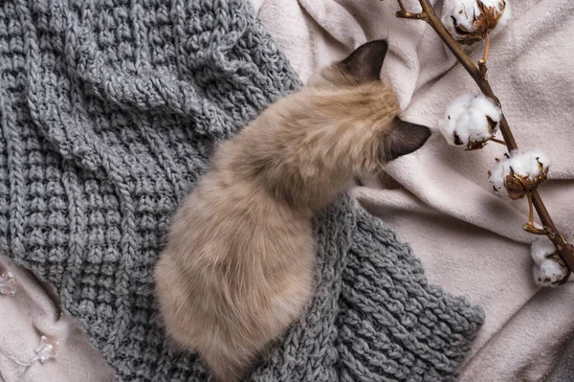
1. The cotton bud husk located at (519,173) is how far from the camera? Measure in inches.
22.5 inches
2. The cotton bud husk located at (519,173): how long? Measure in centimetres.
4.5 centimetres
